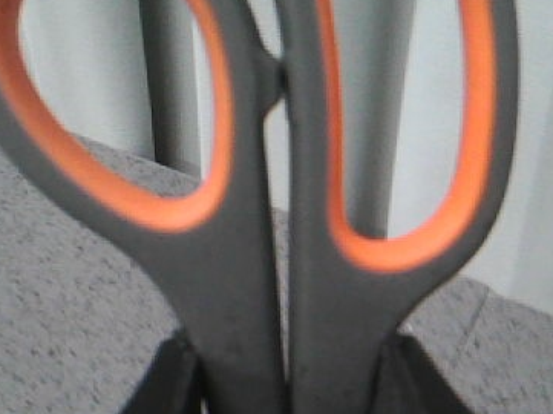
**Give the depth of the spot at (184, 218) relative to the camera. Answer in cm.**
Close to 10.3 cm.

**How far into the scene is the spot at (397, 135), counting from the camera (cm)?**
The depth is 39.1 cm.

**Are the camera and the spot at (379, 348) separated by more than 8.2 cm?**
yes

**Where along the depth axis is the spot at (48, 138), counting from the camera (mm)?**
Roughly 100 mm from the viewpoint.

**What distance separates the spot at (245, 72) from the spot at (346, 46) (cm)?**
28.2 cm or so.

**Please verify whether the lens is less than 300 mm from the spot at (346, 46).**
no

